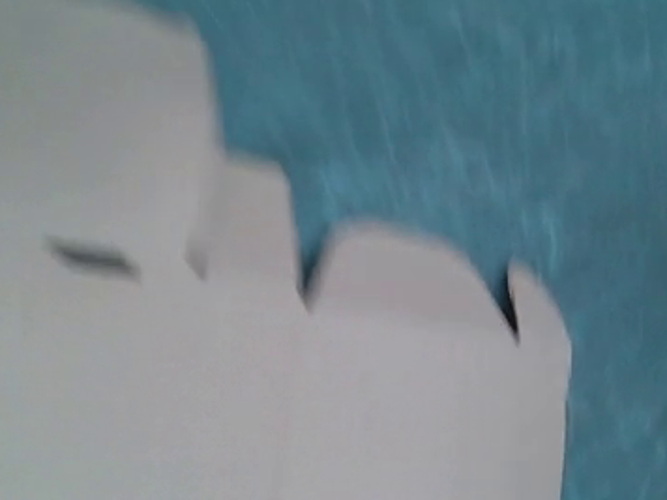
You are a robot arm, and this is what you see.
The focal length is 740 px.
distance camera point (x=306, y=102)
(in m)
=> 0.267 metres.
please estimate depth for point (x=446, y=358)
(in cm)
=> 29.1 centimetres.
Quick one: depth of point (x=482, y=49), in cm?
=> 31.9 centimetres.
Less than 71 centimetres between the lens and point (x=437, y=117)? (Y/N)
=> Y.
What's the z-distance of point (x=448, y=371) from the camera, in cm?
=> 29.1 centimetres.
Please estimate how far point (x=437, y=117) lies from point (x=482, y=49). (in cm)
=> 4.2 centimetres.
